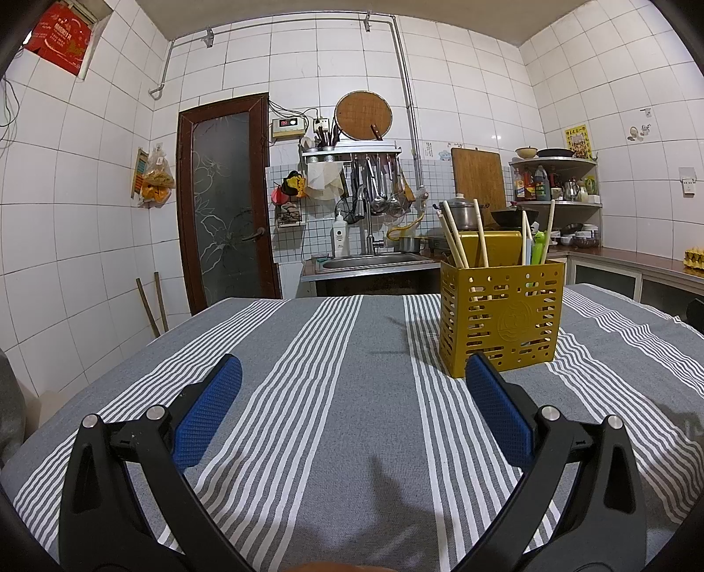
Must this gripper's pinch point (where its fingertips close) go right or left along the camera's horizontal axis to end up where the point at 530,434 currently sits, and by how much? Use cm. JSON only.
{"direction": "right", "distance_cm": 5.2}

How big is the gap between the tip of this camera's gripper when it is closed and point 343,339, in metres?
0.288

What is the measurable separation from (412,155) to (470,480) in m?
1.744

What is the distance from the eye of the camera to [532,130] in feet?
5.441

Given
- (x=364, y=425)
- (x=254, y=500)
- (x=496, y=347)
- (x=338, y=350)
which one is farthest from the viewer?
(x=338, y=350)

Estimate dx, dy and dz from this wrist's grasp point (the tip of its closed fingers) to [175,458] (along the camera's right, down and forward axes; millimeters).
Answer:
(-48, 14, -79)

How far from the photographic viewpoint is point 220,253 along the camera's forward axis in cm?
156.1

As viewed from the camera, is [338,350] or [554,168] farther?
[554,168]

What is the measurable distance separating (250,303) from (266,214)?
1056 mm

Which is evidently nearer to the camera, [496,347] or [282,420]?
[282,420]

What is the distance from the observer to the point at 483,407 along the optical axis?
87mm

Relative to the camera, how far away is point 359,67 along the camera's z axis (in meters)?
1.422

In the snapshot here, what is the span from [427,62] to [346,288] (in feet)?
5.786

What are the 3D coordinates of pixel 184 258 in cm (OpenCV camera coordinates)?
(-107.9, -14.7, 151.9)

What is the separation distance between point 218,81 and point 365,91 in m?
1.013

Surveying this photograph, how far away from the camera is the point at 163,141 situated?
132.6cm

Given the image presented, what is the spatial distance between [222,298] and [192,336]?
1307mm

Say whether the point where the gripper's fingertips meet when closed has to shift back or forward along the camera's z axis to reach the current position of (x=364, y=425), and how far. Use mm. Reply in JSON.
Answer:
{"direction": "forward", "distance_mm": 90}

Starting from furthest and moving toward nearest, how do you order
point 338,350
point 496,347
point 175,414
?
point 338,350, point 496,347, point 175,414

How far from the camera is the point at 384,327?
0.453 meters

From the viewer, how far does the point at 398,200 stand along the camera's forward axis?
61.04 inches

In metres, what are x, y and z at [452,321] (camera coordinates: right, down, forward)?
(0.113, 0.046, 0.288)

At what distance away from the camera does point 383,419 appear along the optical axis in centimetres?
22.7

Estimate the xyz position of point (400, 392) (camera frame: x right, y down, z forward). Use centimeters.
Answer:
(5.2, 11.8, 26.9)

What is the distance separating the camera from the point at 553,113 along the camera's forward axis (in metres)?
1.484

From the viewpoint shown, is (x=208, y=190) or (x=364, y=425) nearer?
(x=364, y=425)
